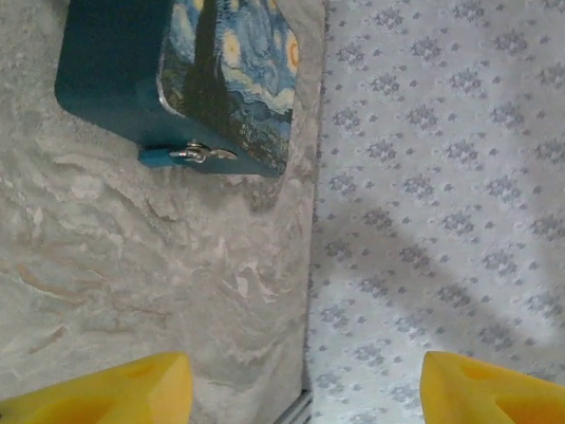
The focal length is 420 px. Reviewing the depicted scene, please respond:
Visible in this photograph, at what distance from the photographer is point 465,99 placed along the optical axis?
26.11 inches

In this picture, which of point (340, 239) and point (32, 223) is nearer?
point (32, 223)

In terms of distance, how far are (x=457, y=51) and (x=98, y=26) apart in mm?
611

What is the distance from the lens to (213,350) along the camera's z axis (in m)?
0.410

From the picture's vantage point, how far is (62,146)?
0.802ft

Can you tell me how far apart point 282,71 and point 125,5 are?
148 millimetres

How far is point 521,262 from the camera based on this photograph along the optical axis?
0.619 meters

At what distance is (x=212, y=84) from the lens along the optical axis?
0.249 metres

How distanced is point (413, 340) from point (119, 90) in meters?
0.609

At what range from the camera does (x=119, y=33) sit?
221mm

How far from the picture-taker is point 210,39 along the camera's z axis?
24.5cm

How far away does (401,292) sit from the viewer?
682 millimetres

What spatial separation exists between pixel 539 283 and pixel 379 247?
248mm

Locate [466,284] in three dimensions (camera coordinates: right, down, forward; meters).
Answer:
(0.294, 0.116, 0.646)

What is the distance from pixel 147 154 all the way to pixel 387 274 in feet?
1.644

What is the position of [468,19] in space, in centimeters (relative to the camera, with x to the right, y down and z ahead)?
(30.5, -31.6, 66.7)

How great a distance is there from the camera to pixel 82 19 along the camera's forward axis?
236 mm

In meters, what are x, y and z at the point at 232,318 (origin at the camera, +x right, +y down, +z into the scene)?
(-0.053, 0.114, 0.442)

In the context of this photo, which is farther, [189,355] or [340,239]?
[340,239]

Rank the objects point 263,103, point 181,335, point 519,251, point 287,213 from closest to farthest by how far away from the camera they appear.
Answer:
point 263,103
point 181,335
point 287,213
point 519,251

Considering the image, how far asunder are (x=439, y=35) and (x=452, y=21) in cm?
2.9

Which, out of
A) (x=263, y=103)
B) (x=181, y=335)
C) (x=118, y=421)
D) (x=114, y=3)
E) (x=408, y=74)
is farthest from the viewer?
(x=408, y=74)

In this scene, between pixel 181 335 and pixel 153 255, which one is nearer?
pixel 153 255
